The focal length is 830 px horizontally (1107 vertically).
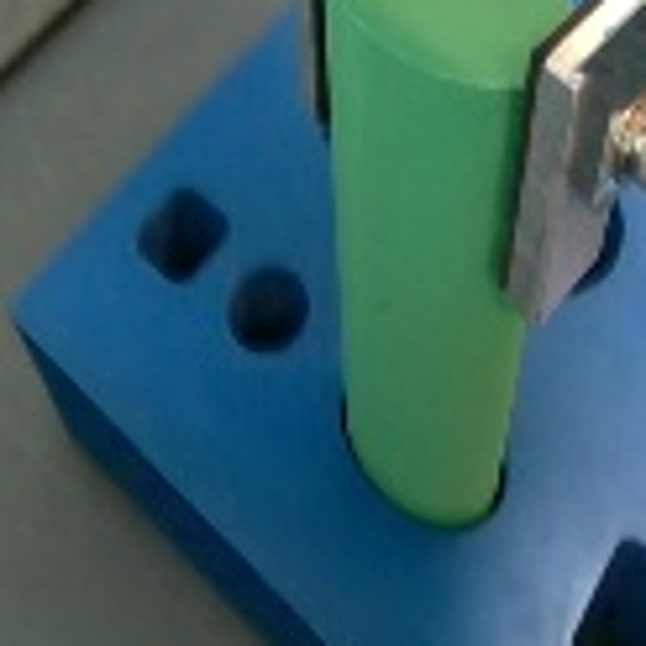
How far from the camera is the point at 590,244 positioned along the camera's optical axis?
13.6 centimetres

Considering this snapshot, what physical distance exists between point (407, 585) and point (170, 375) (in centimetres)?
7.6

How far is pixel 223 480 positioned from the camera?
20.5 cm

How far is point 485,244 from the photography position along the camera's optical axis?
0.141m

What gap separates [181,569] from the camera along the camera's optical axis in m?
0.249

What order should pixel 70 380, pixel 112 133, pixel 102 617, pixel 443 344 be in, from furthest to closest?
pixel 112 133 > pixel 102 617 > pixel 70 380 > pixel 443 344

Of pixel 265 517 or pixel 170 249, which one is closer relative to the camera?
pixel 265 517

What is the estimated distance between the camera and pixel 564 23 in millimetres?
117

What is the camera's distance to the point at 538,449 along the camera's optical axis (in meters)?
0.202

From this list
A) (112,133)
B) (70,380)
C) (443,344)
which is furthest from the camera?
(112,133)

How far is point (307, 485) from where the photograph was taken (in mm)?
203

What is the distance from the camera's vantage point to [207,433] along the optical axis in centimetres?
21.2

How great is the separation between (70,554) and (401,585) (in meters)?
0.115

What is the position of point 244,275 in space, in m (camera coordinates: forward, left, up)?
(0.233, 0.022, 0.010)

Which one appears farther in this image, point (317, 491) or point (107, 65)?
point (107, 65)

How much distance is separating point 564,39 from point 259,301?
13.8cm

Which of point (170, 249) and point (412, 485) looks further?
point (170, 249)

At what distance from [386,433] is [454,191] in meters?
0.061

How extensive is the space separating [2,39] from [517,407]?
0.830 feet

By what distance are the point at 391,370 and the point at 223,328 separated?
7.2 cm

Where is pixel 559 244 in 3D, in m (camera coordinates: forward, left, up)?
(0.128, -0.038, 0.009)

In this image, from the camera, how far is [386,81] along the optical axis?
0.414 feet

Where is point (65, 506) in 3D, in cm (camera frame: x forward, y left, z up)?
(26.2, 8.0, -4.3)
